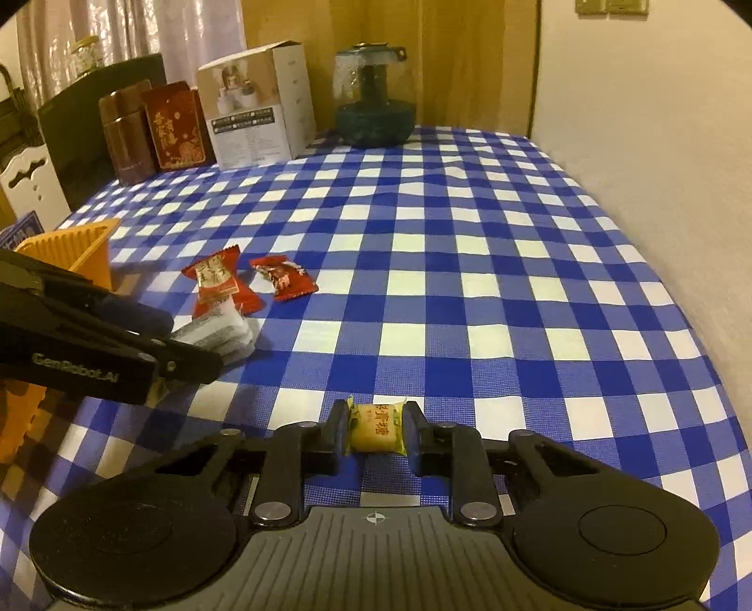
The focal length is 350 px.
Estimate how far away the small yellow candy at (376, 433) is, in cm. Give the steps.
True size ≈ 1.9 cm
Edges: (375, 453), (378, 405)
Size in the image = √((378 − 375)² + (453 − 405)²) = 48 px
Depth = focal length × true size / size in the image = 350 × 1.9 / 48 = 13.9 cm
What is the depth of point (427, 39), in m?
0.438
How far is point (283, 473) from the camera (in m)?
0.069
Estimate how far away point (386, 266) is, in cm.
27.4
